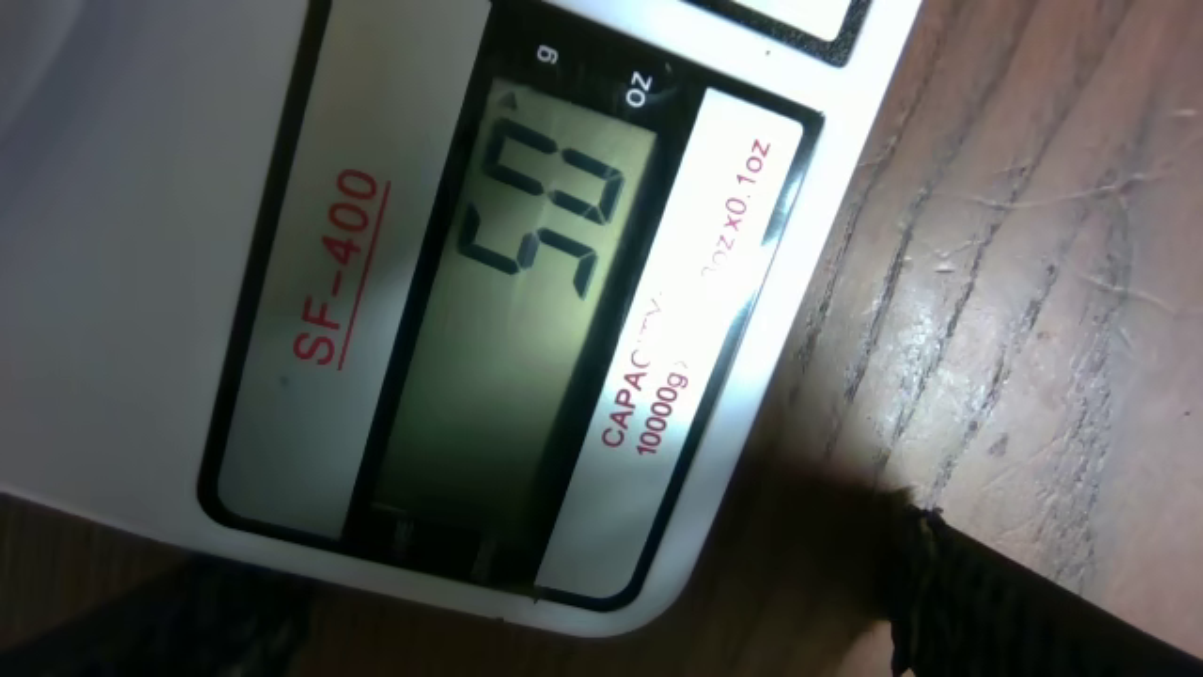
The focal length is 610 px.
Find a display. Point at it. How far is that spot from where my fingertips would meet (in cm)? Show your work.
Where the fingertips would meet: at (598, 556), depth ≈ 9.5 cm
Display: at (557, 162), depth ≈ 7.0 cm
Forward = object depth - fingertip depth = 7.0 - 9.5 = -2.5 cm
Right of the fingertips ≈ -0.4 cm
Down from the fingertips ≈ -5.4 cm
Straight-line distance = √(forward² + right² + down²) = √((-2.5)² + (-0.4)² + (-5.4)²) = 6.0 cm
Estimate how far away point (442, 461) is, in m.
0.076
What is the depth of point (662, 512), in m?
0.081
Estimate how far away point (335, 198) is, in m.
0.068
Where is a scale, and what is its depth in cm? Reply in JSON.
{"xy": [416, 234], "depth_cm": 7.0}
